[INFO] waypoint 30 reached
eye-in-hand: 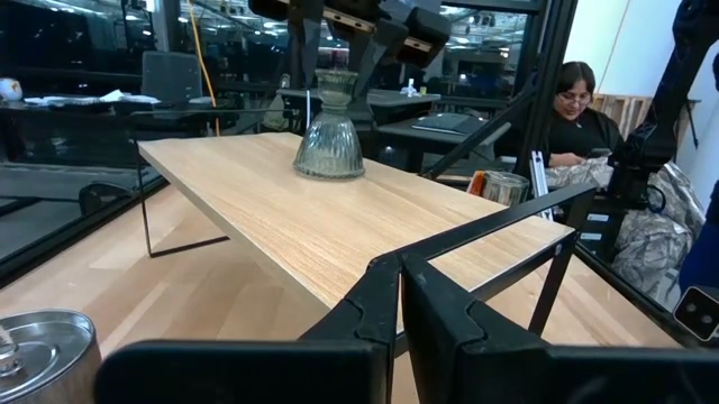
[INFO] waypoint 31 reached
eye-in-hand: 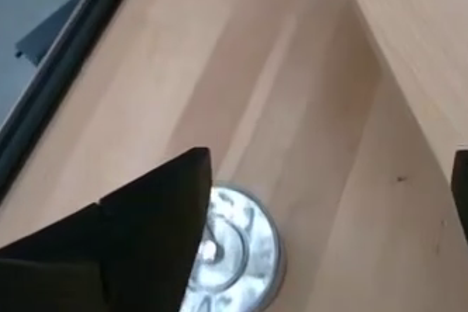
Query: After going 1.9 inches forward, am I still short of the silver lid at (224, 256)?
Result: yes
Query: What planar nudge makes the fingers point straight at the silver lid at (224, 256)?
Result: left: 1.8 inches and down: 4.4 inches
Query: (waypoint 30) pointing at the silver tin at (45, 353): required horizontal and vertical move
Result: left: 7.3 inches and down: 3.5 inches
